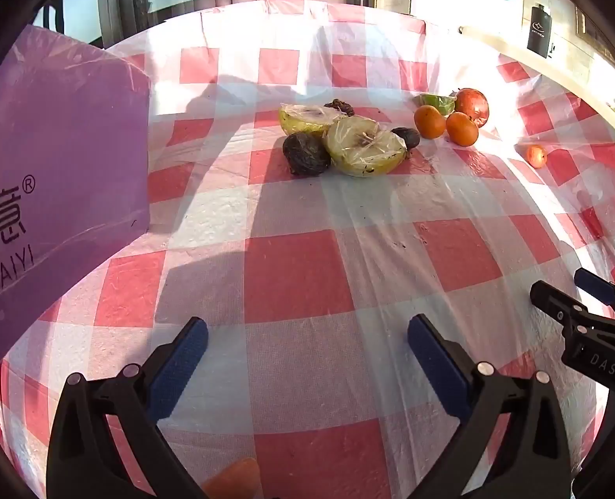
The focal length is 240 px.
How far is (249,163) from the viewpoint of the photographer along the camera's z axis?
0.20 metres

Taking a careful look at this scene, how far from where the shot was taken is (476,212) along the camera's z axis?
168 mm

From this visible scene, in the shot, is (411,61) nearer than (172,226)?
No

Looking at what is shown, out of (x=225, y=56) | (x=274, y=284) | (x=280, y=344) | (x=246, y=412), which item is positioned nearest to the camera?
(x=246, y=412)

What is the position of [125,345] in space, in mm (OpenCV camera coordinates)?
(-108, 56, 105)

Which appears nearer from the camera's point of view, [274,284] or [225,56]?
[274,284]

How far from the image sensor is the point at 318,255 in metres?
0.14

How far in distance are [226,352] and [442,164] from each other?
0.25 metres

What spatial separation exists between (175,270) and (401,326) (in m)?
0.14

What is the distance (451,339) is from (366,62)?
0.38m

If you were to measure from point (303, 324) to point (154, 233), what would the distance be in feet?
0.43

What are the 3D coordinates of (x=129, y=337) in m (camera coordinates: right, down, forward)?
(-0.107, 0.052, 0.108)

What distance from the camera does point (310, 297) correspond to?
12.7 centimetres

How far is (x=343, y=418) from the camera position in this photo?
8.9 centimetres

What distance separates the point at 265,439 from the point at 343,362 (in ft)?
0.17

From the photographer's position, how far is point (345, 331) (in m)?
0.12

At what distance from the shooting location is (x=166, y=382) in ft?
0.21

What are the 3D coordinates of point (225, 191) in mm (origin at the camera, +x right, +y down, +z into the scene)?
(-66, -47, 182)

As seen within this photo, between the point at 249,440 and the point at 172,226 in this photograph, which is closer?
the point at 249,440

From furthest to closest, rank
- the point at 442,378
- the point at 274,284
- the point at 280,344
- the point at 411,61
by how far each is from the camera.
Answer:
the point at 411,61, the point at 274,284, the point at 280,344, the point at 442,378

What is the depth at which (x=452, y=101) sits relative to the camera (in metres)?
0.27

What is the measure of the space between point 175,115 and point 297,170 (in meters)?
0.23

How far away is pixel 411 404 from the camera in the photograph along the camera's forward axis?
0.295 feet
